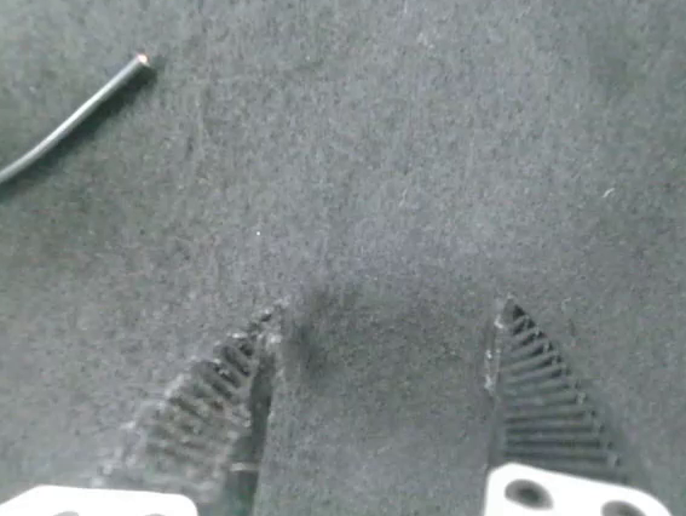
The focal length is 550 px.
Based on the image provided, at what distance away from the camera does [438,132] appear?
0.419ft

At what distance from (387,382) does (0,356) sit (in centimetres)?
9.2

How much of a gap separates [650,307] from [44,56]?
15.4cm

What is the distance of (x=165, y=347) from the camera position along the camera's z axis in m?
0.13

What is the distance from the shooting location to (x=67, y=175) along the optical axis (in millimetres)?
124

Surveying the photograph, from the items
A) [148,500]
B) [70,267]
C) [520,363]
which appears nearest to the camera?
[148,500]

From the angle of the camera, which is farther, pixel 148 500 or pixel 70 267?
pixel 70 267

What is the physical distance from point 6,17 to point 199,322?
7.9 cm

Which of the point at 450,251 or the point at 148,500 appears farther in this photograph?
the point at 450,251

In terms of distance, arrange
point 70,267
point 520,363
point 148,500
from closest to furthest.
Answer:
point 148,500
point 520,363
point 70,267

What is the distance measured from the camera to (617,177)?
13.2 centimetres

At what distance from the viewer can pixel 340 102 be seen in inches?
4.93

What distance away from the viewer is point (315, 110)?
4.93 inches

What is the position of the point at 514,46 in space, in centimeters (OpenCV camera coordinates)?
(3.9, -4.8, 12.6)

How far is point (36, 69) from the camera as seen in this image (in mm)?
121

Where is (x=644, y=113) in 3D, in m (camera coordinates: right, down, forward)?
(0.071, -0.034, 0.130)

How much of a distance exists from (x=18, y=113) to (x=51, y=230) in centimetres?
2.7

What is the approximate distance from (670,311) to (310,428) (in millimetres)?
94

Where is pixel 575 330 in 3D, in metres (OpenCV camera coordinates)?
(0.057, 0.018, 0.137)

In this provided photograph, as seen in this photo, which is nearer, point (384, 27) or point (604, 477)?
point (604, 477)

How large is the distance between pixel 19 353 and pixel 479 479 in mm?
117

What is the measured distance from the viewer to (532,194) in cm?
13.1

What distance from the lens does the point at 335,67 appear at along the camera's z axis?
124 millimetres
